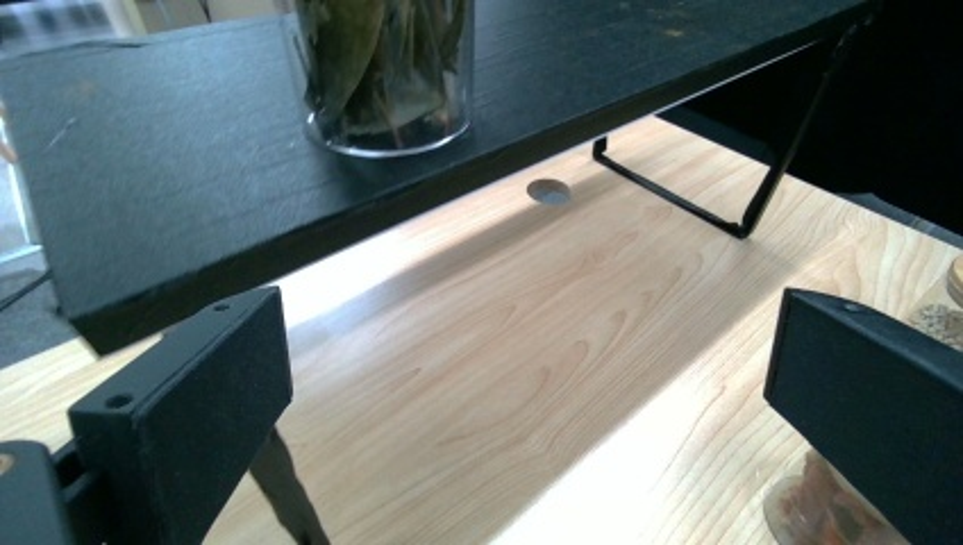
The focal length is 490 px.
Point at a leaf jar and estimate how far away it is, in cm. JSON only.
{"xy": [389, 48], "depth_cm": 14.6}
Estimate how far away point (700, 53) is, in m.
0.247
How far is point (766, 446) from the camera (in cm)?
32.3
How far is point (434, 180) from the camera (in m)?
0.159
